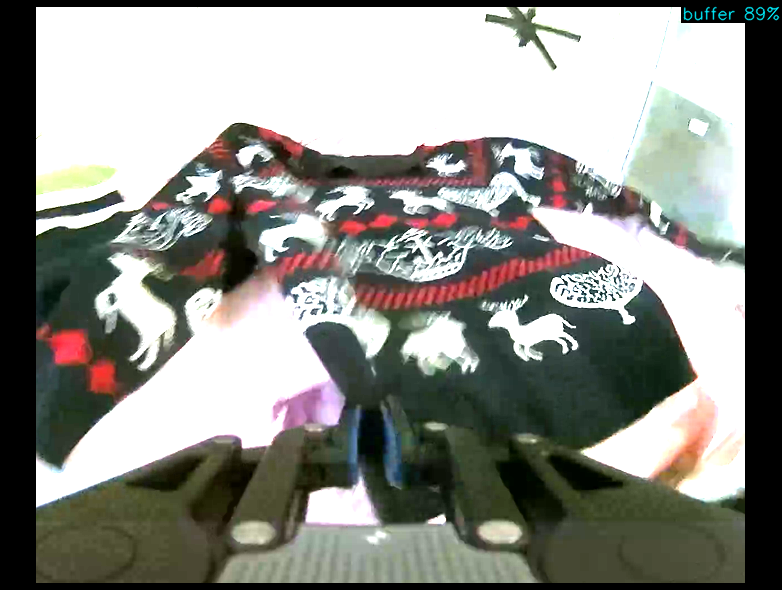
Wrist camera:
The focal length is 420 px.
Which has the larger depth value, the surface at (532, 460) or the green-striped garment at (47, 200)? green-striped garment at (47, 200)
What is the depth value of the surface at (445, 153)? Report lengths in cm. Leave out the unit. 59.1
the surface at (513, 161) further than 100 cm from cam no
